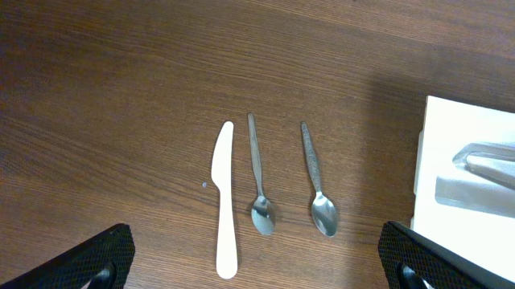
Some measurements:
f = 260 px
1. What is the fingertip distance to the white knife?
21.3 cm
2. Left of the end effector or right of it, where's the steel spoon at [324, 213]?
Right
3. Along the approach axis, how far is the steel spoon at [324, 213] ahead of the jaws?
16.3 cm
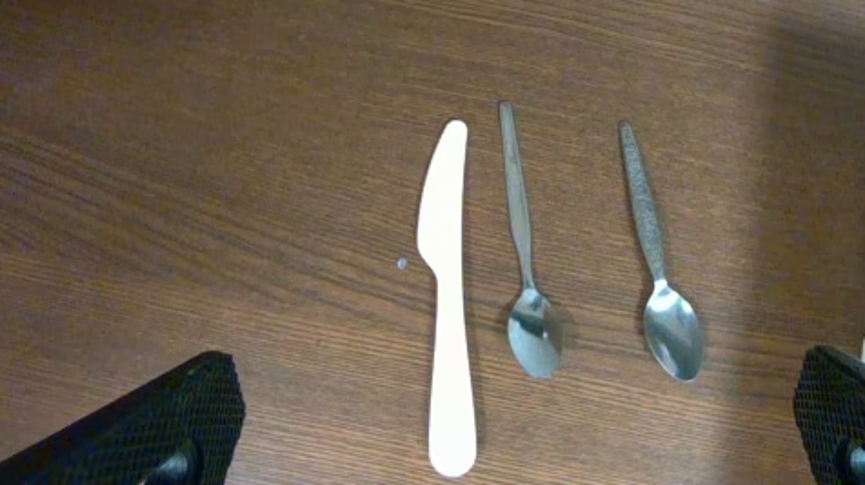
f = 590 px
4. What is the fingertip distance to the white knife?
21.3 cm
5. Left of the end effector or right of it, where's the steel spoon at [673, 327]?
Right
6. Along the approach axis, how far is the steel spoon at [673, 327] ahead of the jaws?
16.3 cm
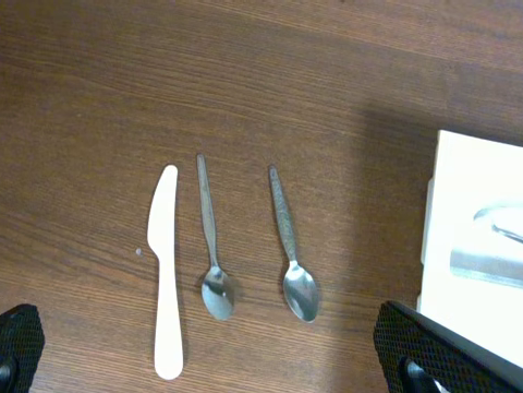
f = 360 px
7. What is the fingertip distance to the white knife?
21.4 cm
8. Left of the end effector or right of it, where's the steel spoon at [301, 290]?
Right
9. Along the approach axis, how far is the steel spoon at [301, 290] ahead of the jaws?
16.2 cm
